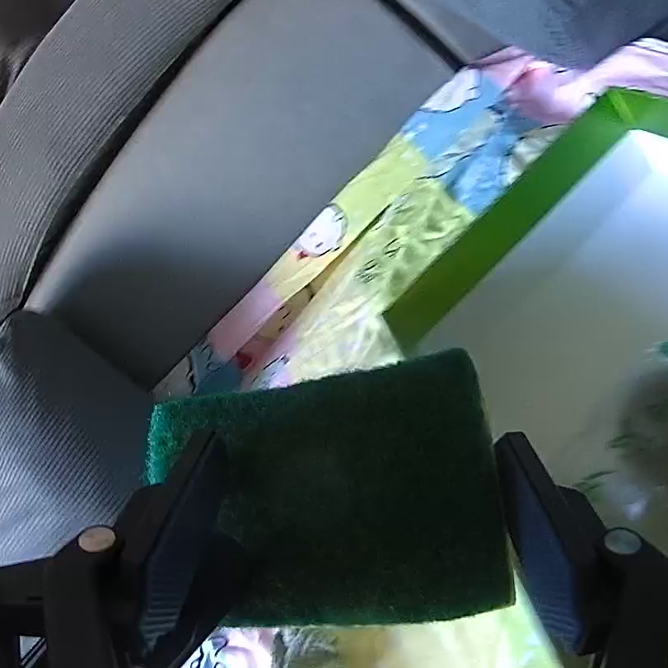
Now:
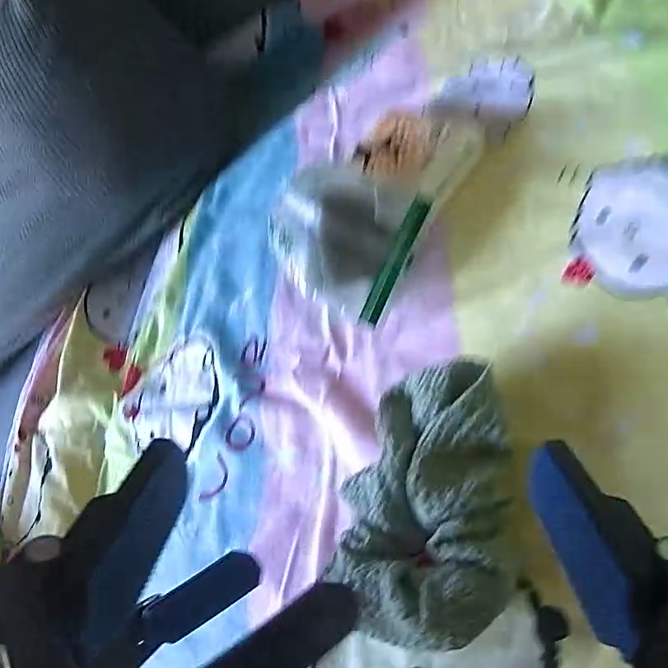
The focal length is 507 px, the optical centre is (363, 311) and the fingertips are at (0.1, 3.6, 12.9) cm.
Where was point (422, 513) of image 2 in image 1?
out of view
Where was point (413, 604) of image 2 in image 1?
out of view
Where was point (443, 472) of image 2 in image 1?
out of view
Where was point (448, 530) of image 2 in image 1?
out of view
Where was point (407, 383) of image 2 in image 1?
[281, 630]
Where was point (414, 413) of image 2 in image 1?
[284, 641]
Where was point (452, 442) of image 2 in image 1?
[302, 652]
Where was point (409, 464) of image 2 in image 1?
out of view
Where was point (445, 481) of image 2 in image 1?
out of view
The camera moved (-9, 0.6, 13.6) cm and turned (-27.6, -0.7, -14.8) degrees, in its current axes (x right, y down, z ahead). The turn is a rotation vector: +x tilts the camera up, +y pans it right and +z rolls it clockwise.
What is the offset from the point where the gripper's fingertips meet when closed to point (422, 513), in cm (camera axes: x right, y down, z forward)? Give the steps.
Same point in image 1: out of view, so can't triangulate
Estimated depth ≈ 15.1 cm
Right of the camera ≈ 1.9 cm
Down from the camera ≈ 6.4 cm
Offset = (right, down, depth) - fingertips = (1.9, 6.4, 15.1) - (0.1, 3.6, 12.9) = (1.8, 2.8, 2.2) cm
Would closing now pinch that exact spot? no
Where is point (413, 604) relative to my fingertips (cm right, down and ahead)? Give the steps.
Same point in image 1: out of view, so can't triangulate
Estimated depth ≈ 13.3 cm
Right of the camera ≈ 1.5 cm
Down from the camera ≈ 8.8 cm
Offset = (right, down, depth) - fingertips = (1.5, 8.8, 13.3) - (0.1, 3.6, 12.9) = (1.4, 5.2, 0.4) cm
Would closing now pinch that exact spot? no
